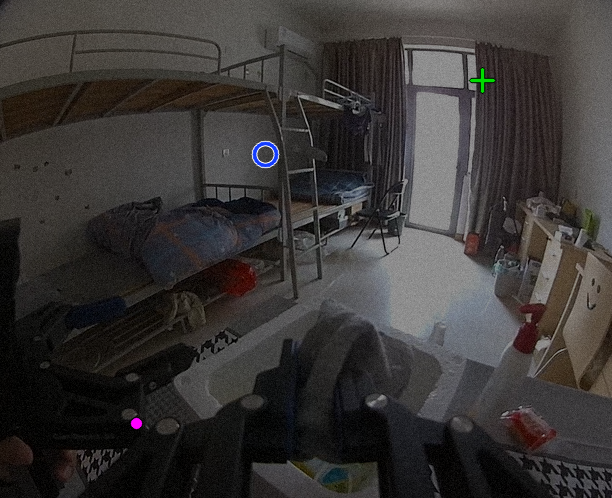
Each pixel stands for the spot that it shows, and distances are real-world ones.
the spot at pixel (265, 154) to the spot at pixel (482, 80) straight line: 293 cm.
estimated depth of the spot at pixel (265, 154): 322 cm.
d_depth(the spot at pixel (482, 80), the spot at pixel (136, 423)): 242 cm.
